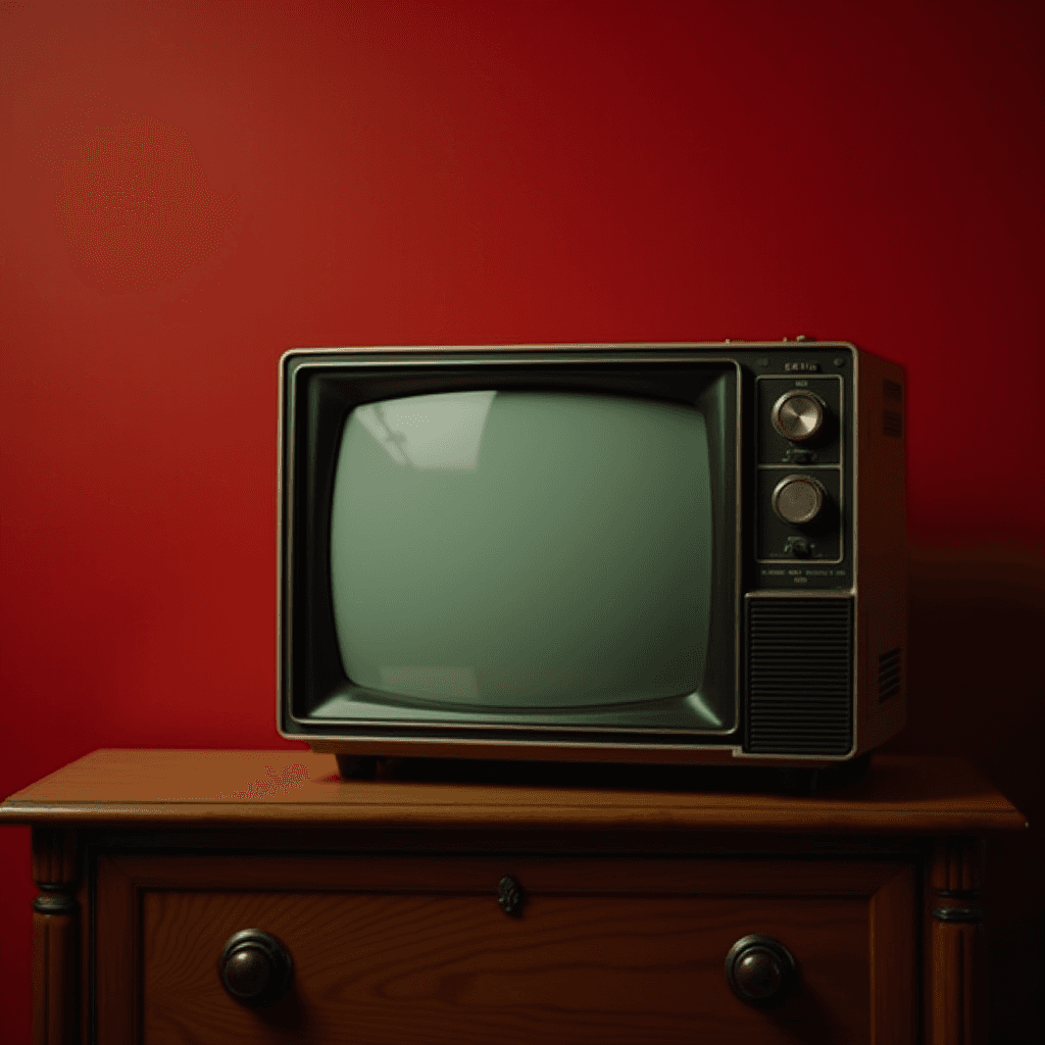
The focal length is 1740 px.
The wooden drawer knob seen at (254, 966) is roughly 0.05 m across.
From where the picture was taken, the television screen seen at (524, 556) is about 1.30 m away.
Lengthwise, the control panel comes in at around 0.15 m.
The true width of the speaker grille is 0.08 m.
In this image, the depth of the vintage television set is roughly 1.29 m.
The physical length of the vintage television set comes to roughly 0.46 m.
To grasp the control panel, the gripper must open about 0.06 m.
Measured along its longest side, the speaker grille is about 0.11 m.
